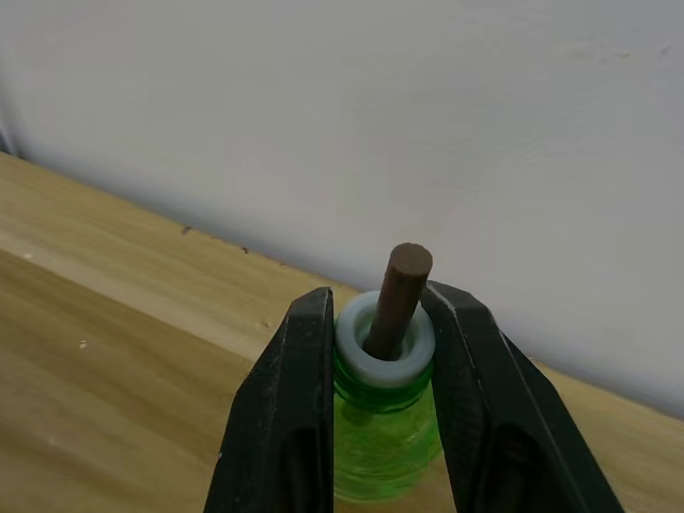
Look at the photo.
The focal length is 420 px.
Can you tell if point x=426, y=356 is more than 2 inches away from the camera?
yes

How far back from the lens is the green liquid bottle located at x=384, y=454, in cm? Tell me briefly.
The distance between the lens and the green liquid bottle located at x=384, y=454 is 9.4 centimetres.

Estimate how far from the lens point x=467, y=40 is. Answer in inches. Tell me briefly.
The distance between the lens and point x=467, y=40 is 7.4 inches.

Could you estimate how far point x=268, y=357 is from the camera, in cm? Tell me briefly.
The distance from the camera to point x=268, y=357 is 7.3 centimetres.

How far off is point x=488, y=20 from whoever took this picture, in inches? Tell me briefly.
The distance from the camera to point x=488, y=20 is 7.1 inches.

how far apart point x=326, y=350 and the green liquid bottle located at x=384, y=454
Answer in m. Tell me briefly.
distance from point x=326, y=350 to the green liquid bottle located at x=384, y=454 is roughly 0.037 metres

